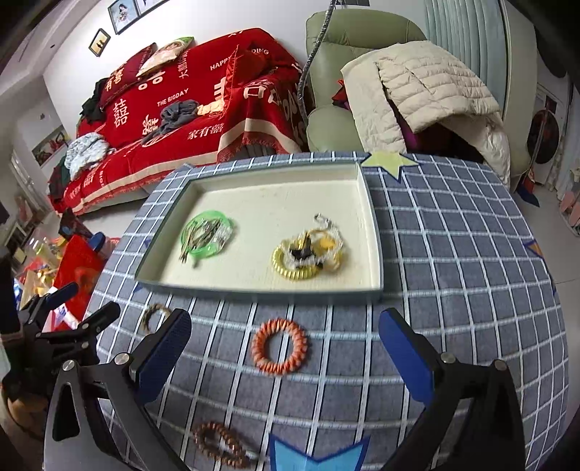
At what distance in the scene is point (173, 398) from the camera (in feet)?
0.564

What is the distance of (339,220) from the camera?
0.279 metres

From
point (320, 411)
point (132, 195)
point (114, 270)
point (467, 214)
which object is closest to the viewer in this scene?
point (320, 411)

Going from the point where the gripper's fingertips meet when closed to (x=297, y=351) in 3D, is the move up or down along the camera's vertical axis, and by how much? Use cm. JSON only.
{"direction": "down", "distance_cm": 5.4}

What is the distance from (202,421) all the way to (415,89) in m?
0.735

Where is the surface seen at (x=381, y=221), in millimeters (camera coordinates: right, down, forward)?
(124, -34, 265)

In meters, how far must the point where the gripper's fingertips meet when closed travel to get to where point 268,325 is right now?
0.083

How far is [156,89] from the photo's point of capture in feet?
3.853

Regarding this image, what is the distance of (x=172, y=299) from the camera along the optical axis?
0.251m

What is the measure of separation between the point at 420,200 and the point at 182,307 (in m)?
0.351

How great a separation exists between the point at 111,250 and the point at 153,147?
2.573 feet

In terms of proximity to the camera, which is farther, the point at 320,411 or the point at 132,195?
the point at 132,195

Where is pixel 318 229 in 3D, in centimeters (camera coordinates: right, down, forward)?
(4.0, -2.1, 25.4)

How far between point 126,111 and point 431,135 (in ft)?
6.981

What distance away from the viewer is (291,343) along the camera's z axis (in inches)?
7.67

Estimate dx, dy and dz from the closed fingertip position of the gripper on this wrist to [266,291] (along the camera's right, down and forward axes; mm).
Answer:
(-16, 2, 68)

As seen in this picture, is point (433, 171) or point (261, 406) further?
point (433, 171)

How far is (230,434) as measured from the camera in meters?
0.144

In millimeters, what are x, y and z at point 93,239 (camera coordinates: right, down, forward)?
(-569, -24, 485)

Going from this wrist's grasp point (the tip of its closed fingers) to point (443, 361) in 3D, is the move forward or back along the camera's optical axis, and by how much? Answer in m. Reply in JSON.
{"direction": "back", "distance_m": 0.070}

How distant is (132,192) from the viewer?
49.88 inches

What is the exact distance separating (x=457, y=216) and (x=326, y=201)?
0.197 meters

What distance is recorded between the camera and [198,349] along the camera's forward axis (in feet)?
0.672

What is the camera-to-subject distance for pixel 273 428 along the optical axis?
0.481 feet

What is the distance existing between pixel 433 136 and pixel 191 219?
623 mm

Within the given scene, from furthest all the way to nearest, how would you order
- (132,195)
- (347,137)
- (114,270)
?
1. (132,195)
2. (347,137)
3. (114,270)
